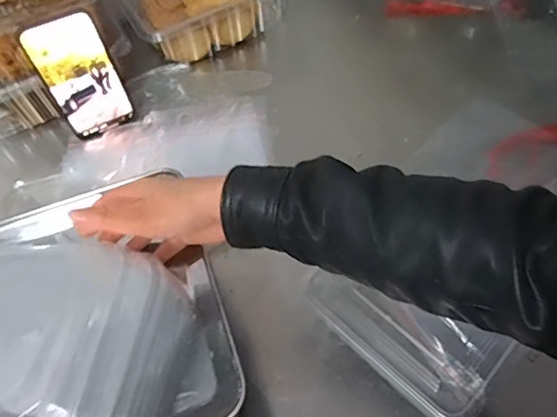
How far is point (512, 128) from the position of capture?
0.647 metres

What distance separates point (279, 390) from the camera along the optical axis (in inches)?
20.52

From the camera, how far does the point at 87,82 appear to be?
0.637 meters

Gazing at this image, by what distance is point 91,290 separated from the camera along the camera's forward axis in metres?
0.390

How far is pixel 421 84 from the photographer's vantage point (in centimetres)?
84.1

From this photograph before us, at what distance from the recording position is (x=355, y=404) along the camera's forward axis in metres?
0.516

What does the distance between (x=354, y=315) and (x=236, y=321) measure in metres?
0.121

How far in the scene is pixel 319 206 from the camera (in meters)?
0.347

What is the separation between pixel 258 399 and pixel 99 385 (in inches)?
7.75

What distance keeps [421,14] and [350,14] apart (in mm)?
121

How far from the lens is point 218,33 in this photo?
0.719 meters

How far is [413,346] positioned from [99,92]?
1.542 ft

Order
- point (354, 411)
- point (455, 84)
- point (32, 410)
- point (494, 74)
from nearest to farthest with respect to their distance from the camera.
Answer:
point (32, 410)
point (354, 411)
point (494, 74)
point (455, 84)

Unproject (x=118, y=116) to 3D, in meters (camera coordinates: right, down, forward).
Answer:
(-0.202, -0.119, 0.686)

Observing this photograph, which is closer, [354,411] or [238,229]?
[238,229]

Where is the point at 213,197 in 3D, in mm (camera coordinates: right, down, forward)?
(-45, -9, 377)

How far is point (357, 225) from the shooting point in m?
0.339

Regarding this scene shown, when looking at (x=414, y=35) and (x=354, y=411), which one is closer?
(x=354, y=411)

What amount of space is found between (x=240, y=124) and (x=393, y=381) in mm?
358

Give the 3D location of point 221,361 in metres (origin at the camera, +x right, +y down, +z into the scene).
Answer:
(-0.042, 0.117, 0.417)

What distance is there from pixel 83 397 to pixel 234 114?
41.3 cm

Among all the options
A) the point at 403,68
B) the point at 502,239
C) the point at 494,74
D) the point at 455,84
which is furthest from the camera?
the point at 403,68
